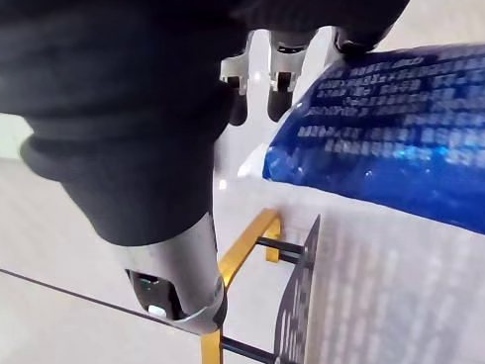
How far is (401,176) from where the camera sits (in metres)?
0.08

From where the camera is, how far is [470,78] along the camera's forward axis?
0.08 metres

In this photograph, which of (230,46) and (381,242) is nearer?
(230,46)

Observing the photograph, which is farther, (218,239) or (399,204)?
(218,239)

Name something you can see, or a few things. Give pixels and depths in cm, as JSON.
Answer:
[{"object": "blue tube", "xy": [423, 147], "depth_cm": 7.4}]

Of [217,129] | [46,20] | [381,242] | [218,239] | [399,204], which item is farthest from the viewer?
[218,239]

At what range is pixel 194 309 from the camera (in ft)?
0.25

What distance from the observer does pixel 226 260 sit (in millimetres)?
245

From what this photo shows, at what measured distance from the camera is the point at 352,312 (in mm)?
293

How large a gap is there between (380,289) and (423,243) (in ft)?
0.19

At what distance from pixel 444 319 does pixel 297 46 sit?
0.26 metres

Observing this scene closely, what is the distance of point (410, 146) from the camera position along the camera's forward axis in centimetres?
7.7

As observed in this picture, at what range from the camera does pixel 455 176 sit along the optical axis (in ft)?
0.22

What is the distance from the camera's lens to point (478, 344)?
0.842ft

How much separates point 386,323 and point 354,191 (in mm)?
252

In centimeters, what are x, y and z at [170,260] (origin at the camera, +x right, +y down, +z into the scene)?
(-1.6, 1.7, 6.6)

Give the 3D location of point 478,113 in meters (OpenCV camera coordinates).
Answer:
(0.054, -0.016, 0.070)

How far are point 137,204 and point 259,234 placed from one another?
0.728 ft
